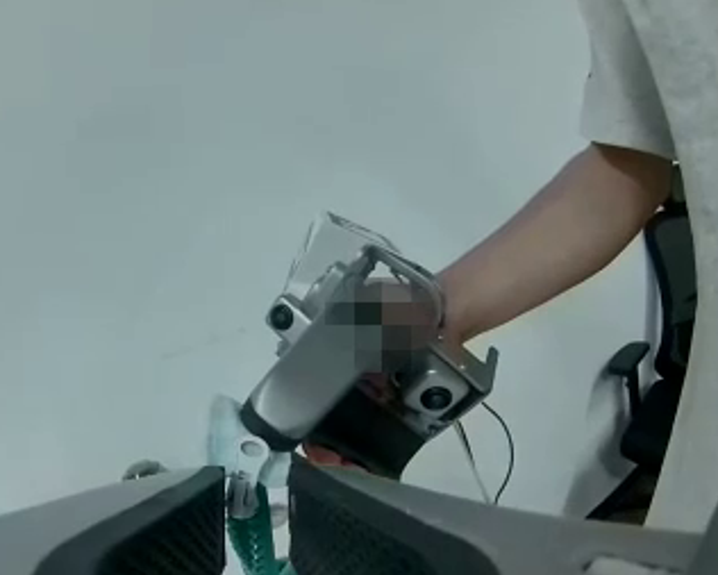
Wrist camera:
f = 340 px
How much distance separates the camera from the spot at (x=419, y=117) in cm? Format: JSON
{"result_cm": 79.4}
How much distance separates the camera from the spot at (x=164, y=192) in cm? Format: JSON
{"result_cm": 55.7}
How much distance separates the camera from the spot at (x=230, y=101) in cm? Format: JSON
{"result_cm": 61.2}
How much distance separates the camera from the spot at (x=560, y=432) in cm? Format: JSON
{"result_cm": 94.9}
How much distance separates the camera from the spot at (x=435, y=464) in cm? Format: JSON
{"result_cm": 77.8}
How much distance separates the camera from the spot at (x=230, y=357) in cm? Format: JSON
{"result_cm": 60.4}
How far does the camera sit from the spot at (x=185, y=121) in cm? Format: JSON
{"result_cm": 57.4}
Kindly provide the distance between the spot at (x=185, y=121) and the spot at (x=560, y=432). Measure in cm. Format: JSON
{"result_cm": 123.9}
